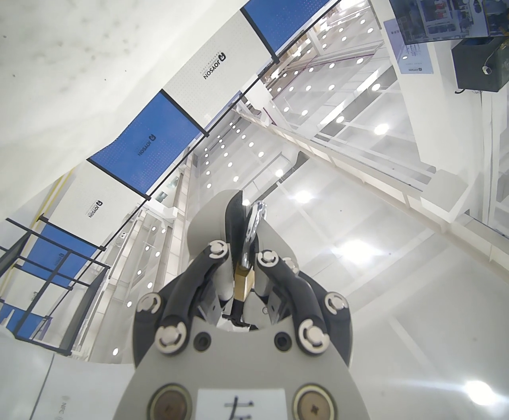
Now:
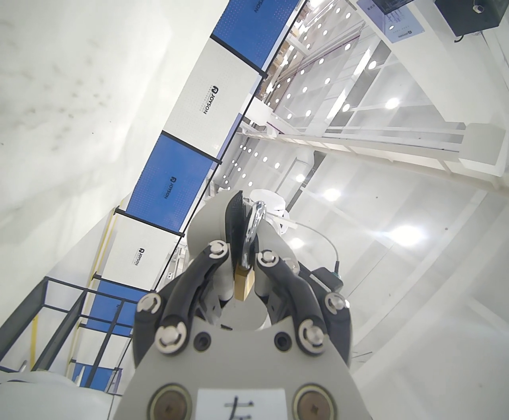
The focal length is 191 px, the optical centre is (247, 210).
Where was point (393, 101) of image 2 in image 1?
[382, 127]
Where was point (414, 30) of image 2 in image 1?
[424, 69]
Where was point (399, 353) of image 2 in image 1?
hidden
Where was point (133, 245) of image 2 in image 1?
[92, 196]
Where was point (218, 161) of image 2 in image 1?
[205, 133]
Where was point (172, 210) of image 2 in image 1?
[142, 168]
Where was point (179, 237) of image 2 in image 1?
[144, 199]
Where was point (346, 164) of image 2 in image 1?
[324, 173]
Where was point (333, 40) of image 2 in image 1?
[348, 49]
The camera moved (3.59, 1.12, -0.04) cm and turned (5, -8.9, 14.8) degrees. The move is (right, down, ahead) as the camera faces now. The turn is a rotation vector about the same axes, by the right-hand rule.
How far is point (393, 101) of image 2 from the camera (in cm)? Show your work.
Match in image 1: (382, 127)
Lens distortion: too large to triangulate
Estimated depth ≈ 445.0 cm
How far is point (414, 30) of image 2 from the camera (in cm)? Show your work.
Match in image 1: (424, 69)
Lens distortion: too large to triangulate
Estimated depth ≈ 223.7 cm
